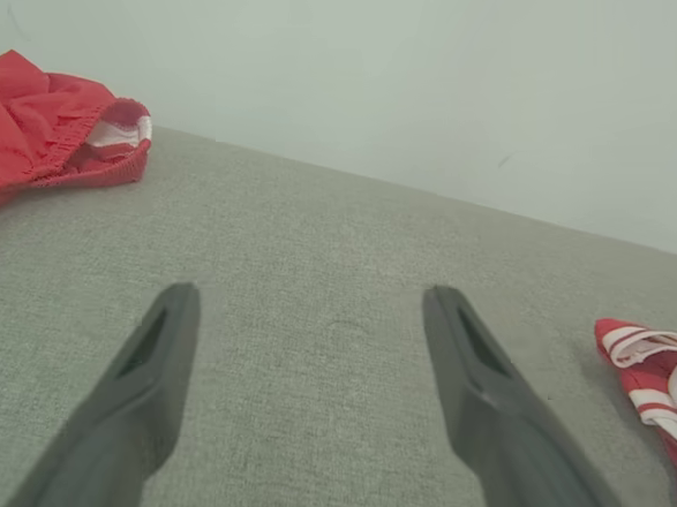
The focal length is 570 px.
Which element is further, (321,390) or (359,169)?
(359,169)

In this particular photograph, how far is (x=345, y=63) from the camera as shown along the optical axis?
2.058ft

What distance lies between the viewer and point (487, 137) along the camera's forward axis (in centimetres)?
67.2

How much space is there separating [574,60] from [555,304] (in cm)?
38.4

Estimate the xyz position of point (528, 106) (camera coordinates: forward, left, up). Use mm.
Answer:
(656, -214, 166)

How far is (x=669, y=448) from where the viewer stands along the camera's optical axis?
0.269 m

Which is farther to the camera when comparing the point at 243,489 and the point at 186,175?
the point at 186,175

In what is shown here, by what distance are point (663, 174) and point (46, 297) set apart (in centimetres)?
70.0

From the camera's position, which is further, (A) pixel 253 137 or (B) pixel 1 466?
(A) pixel 253 137

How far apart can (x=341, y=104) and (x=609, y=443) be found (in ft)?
1.575

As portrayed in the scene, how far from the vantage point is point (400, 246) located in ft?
1.227

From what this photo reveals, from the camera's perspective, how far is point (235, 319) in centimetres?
26.7

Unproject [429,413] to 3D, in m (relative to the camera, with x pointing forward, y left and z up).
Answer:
(0.250, -0.041, -0.071)

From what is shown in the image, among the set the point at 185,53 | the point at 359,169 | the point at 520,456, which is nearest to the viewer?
the point at 520,456

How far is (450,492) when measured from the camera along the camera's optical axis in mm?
221

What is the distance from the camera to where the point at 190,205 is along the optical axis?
352mm

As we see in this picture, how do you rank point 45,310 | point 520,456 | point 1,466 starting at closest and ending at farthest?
point 520,456 → point 1,466 → point 45,310

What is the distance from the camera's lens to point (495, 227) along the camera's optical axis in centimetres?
45.1

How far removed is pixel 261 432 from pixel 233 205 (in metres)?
0.184

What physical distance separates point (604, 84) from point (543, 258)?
0.329 metres

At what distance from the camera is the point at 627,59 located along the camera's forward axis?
634 mm

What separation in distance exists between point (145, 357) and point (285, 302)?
0.668 feet

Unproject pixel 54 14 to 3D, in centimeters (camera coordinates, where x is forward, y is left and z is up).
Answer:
(59.2, 30.9, 26.3)
